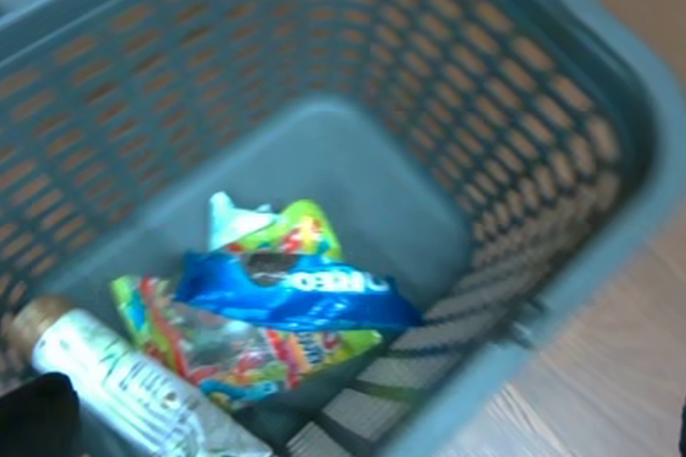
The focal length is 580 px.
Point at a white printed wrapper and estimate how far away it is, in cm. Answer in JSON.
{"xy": [149, 404], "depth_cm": 41.1}
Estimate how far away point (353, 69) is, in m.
0.516
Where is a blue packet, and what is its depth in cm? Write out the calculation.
Pixel: (290, 292)
Endpoints: (179, 286), (403, 297)
Span in the image = √((403 − 179)² + (297 − 286)²) = 224 px
Physical span ≈ 17.1 cm
Depth = focal length × physical span / span in the image = 580 × 17.1 / 224 = 44.3 cm
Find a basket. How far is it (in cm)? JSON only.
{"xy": [328, 44], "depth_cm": 48.8}
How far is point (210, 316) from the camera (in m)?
0.434
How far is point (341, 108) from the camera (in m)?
0.558
